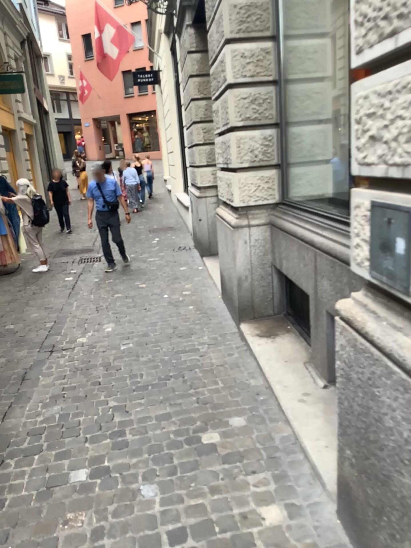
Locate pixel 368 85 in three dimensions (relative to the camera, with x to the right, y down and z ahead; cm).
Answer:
(46, -51, 125)

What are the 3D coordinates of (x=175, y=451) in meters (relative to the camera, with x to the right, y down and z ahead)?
(-0.15, 0.95, 2.32)

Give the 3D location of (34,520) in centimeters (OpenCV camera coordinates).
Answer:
(-74, 109, 194)

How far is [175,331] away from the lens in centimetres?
405

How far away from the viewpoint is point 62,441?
251 cm

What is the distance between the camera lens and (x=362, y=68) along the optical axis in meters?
1.29

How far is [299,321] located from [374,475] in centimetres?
221

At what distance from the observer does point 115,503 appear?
1.99 meters

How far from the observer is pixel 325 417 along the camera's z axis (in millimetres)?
2402

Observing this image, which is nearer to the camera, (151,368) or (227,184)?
(151,368)

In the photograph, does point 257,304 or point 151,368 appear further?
point 257,304

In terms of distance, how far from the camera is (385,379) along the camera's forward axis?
127cm

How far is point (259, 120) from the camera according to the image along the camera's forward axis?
3547mm

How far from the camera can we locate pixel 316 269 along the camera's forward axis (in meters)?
2.78

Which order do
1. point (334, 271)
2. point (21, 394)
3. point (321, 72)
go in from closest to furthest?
1. point (334, 271)
2. point (21, 394)
3. point (321, 72)

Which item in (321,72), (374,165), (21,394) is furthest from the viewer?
(321,72)

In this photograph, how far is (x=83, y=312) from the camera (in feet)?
15.9

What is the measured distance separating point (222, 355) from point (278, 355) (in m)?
0.44

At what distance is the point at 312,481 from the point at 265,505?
257 mm

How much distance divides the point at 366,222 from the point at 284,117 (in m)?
2.51

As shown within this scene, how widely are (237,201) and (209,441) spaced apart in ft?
6.78

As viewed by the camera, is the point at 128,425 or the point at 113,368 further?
the point at 113,368

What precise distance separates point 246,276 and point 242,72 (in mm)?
1631
